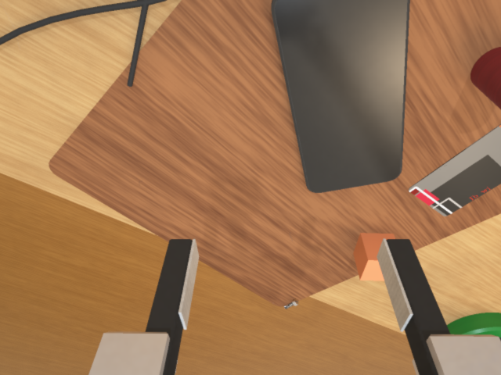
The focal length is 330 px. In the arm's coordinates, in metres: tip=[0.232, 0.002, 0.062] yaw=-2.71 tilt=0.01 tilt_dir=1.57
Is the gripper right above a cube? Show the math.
Cube: pixel (369, 255)
Where the gripper would land: (277, 101)
Offset right in the picture ≈ 0.084 m
Offset up in the picture ≈ -0.138 m
Picture right, in the arm's axes = (cos(yaw), sin(yaw)) = (cos(-2.71), sin(-2.71)) = (-0.908, -0.418)
Picture up, in the arm's axes = (-sin(yaw), cos(yaw)) = (0.418, -0.908)
Move = offset right × picture right + offset up × picture up = 0.084 × (-0.908, -0.418) + (-0.138) × (0.418, -0.908) = (-0.134, 0.090) m
Goal = tip + move = (0.232, 0.002) + (-0.134, 0.090) = (0.098, 0.092) m
Distance to move = √((-0.134)² + 0.090²) = 0.161 m
Lined up (within 0.02 m)? 0.161 ≥ 0.02, so no
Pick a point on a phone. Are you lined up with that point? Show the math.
Phone: pixel (345, 87)
Where the gripper would land: (277, 101)
Offset right in the picture ≈ 0.043 m
Offset up in the picture ≈ 0.013 m
Picture right, in the arm's axes = (cos(yaw), sin(yaw)) = (cos(-2.71), sin(-2.71)) = (-0.908, -0.418)
Picture up, in the arm's axes = (-sin(yaw), cos(yaw)) = (0.418, -0.908)
Move = offset right × picture right + offset up × picture up = 0.043 × (-0.908, -0.418) + 0.013 × (0.418, -0.908) = (-0.034, -0.030) m
Goal = tip + move = (0.232, 0.002) + (-0.034, -0.030) = (0.198, -0.028) m
Distance to move = √((-0.034)² + (-0.030)²) = 0.045 m
Lined up (within 0.02 m)? 0.045 ≥ 0.02, so no
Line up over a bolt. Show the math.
Bolt: pixel (293, 302)
Where the gripper would land: (277, 101)
Offset right in the picture ≈ 0.025 m
Offset up in the picture ≈ -0.257 m
Picture right, in the arm's axes = (cos(yaw), sin(yaw)) = (cos(-2.71), sin(-2.71)) = (-0.908, -0.418)
Picture up, in the arm's axes = (-sin(yaw), cos(yaw)) = (0.418, -0.908)
Move = offset right × picture right + offset up × picture up = 0.025 × (-0.908, -0.418) + (-0.257) × (0.418, -0.908) = (-0.130, 0.223) m
Goal = tip + move = (0.232, 0.002) + (-0.130, 0.223) = (0.102, 0.225) m
Distance to move = √((-0.130)² + 0.223²) = 0.258 m
Lined up before moving (within 0.02 m)? 0.258 ≥ 0.02, so no
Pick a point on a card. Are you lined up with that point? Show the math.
Card: pixel (479, 168)
Where the gripper would land: (277, 101)
Offset right in the picture ≈ 0.160 m
Offset up in the picture ≈ -0.059 m
Picture right, in the arm's axes = (cos(yaw), sin(yaw)) = (cos(-2.71), sin(-2.71)) = (-0.908, -0.418)
Picture up, in the arm's axes = (-sin(yaw), cos(yaw)) = (0.418, -0.908)
Move = offset right × picture right + offset up × picture up = 0.160 × (-0.908, -0.418) + (-0.059) × (0.418, -0.908) = (-0.170, -0.013) m
Goal = tip + move = (0.232, 0.002) + (-0.170, -0.013) = (0.062, -0.011) m
Distance to move = √((-0.170)² + (-0.013)²) = 0.170 m
Lined up (within 0.02 m)? 0.170 ≥ 0.02, so no
